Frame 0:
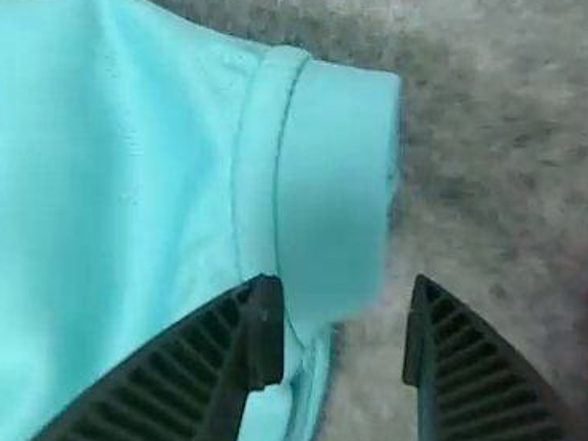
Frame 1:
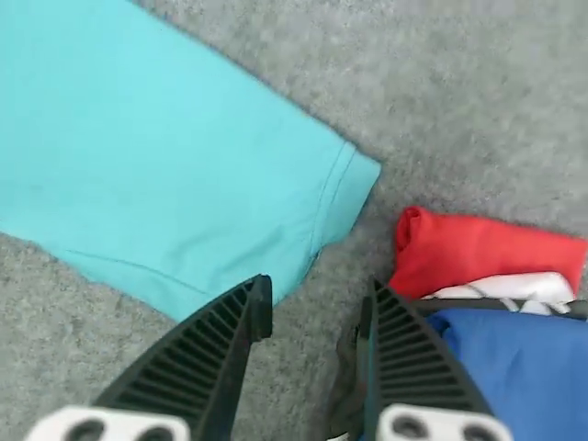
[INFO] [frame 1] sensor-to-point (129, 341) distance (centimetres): 24.6
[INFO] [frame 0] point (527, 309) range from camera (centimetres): 17.9
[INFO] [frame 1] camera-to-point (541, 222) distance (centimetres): 30.9
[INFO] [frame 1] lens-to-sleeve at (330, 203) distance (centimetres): 27.2
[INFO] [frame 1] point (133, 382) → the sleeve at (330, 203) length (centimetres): 20.0
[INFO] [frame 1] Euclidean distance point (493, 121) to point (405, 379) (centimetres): 26.4
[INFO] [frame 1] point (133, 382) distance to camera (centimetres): 8.4
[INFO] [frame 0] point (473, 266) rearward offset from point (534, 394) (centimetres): 7.9
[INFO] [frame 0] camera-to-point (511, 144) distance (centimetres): 17.3
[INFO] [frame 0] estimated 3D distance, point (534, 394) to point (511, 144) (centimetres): 8.9
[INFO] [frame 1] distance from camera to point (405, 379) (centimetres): 8.7
